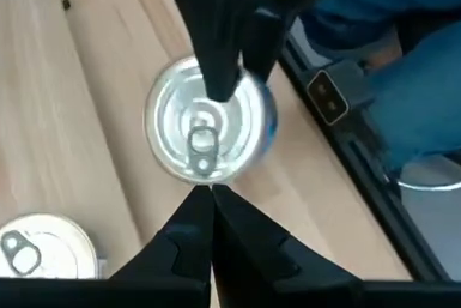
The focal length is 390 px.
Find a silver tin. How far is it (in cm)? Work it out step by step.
Position in the image: (210, 137)
Endpoints: (146, 106), (271, 142)
Size in pixels = √((271 - 146)² + (142 - 106)²) = 130 px
Real size ≈ 8.2 cm
Distance from the camera = focal length · real size / size in pixels = 390 · 8.2 / 130 = 24.6 cm
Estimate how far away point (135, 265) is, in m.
0.061
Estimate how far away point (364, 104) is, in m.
0.312
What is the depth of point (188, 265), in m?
0.061
